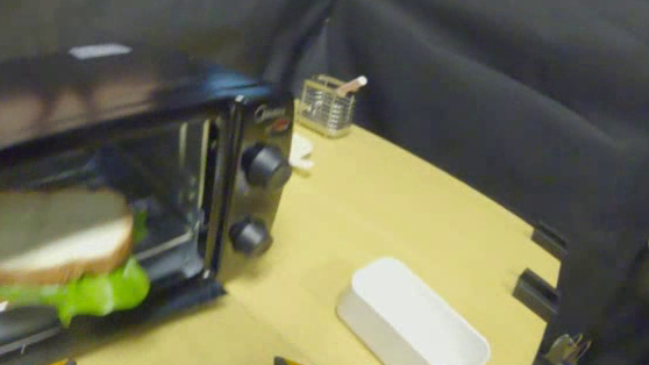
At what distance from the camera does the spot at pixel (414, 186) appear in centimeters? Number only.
59.8
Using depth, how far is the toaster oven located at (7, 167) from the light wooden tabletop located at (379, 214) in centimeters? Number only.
43.0
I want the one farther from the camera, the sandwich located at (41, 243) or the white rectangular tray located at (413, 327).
white rectangular tray
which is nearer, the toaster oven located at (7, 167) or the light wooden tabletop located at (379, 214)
toaster oven
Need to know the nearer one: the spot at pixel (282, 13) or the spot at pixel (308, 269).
spot at pixel (308, 269)
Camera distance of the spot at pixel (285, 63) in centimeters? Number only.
89.7
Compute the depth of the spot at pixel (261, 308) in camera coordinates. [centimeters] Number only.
30.6
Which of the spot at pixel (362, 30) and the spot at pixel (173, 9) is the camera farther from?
spot at pixel (362, 30)
